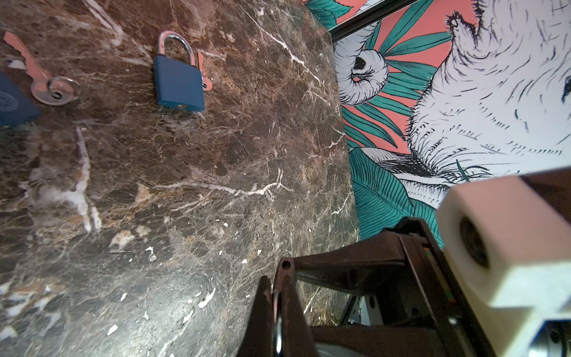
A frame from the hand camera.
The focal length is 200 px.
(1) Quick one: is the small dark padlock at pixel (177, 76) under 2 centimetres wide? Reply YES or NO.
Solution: NO
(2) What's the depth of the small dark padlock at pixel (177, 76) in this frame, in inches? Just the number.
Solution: 7.6
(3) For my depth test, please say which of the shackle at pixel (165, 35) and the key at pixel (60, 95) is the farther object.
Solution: shackle
